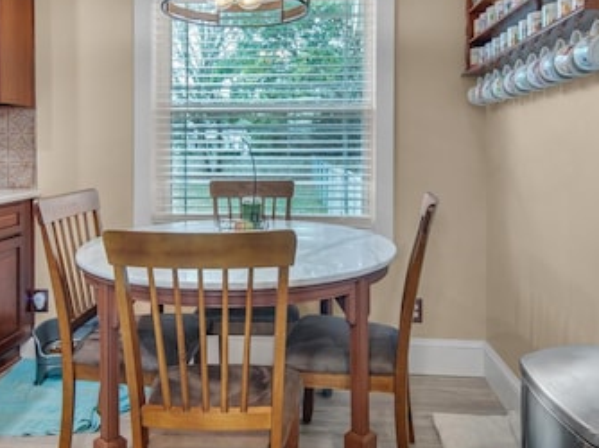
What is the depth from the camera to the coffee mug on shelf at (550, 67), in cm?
186.8
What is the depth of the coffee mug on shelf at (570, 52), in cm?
173.7
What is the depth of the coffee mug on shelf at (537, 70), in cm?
197.7
